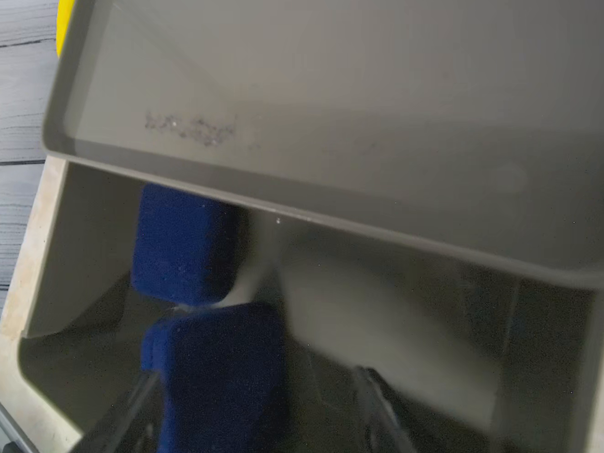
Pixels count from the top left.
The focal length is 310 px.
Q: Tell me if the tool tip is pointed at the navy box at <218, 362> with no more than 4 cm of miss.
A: Yes
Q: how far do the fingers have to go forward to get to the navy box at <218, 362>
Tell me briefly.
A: Estimated 0.9 cm.
